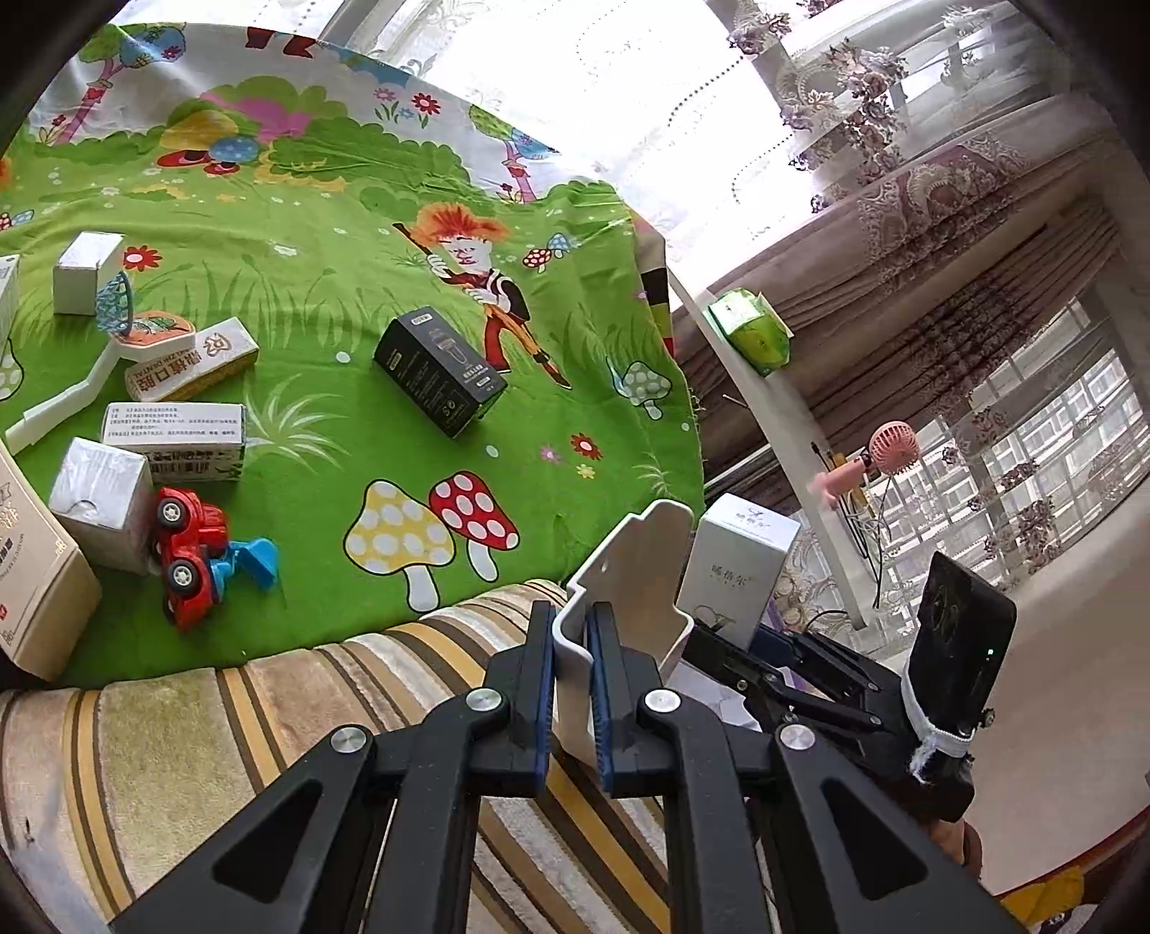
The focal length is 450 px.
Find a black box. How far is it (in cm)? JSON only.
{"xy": [425, 355], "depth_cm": 25.8}
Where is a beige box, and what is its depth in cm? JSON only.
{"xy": [225, 348], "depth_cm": 17.8}
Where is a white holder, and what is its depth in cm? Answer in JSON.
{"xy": [632, 569], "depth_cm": 14.2}
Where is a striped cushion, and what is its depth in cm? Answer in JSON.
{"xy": [601, 870], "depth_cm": 11.0}
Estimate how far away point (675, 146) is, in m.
0.59
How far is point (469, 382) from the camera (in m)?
0.27
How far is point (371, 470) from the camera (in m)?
0.23
